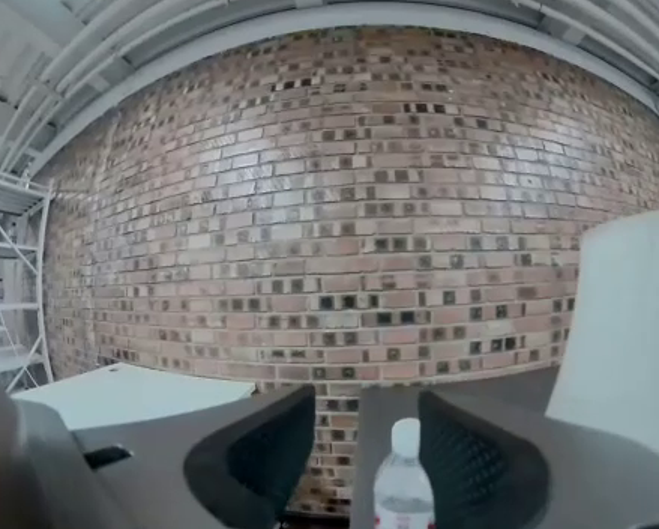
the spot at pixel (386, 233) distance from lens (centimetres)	72
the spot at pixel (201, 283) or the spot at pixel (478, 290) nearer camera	spot at pixel (478, 290)
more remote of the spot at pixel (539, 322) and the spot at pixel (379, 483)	spot at pixel (539, 322)
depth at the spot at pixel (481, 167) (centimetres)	69
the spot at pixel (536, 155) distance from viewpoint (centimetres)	64
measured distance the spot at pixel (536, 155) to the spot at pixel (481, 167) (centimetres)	29
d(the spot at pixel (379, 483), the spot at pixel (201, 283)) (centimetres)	88
